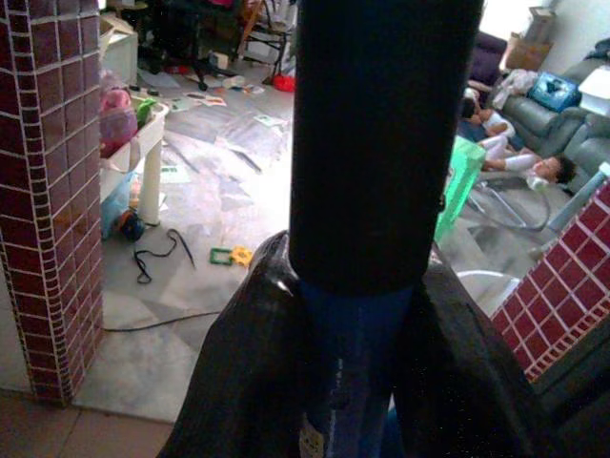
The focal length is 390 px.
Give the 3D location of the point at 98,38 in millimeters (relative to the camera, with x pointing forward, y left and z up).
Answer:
(539, 284, 260)

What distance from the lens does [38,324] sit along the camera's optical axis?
2.062 feet

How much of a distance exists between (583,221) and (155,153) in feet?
3.348

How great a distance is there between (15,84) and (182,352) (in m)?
0.687

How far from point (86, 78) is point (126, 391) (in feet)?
2.083

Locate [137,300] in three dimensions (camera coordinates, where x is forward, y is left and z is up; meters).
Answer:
(1.003, 0.428, -0.192)

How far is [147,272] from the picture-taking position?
108.1cm

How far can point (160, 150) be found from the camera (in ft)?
3.606

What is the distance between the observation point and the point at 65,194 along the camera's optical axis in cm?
54.5

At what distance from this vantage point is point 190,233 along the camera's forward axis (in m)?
1.258

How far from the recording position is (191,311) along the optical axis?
102.0cm

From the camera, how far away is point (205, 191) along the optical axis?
146.6 cm

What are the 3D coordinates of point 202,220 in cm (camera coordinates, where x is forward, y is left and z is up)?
(132.5, 34.4, 1.6)

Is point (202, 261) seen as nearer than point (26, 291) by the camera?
No

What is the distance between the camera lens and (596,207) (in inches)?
26.56

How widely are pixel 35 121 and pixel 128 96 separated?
44.5 centimetres

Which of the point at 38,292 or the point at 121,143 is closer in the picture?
the point at 38,292

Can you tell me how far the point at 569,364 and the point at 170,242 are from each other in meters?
1.036

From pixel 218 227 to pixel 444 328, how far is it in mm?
1298

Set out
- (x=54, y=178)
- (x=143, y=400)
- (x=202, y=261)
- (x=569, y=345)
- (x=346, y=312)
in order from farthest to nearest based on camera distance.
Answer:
(x=202, y=261) → (x=143, y=400) → (x=569, y=345) → (x=54, y=178) → (x=346, y=312)

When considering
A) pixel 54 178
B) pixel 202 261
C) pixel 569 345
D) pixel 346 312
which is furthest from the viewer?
pixel 202 261

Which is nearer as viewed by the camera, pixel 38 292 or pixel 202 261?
pixel 38 292

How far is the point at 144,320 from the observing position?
3.167ft
